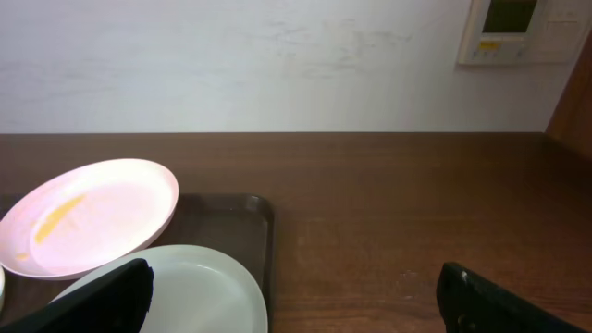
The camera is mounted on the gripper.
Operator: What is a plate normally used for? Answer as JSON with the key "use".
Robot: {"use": "serving food"}
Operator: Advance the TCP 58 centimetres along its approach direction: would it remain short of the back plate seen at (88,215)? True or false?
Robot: false
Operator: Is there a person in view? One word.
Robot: No
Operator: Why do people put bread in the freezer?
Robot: Freezing bread keeps it from going stale or mouldy for longer.
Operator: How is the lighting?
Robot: The lighting is rather dim, with the wall brighter than the dark brown surface.
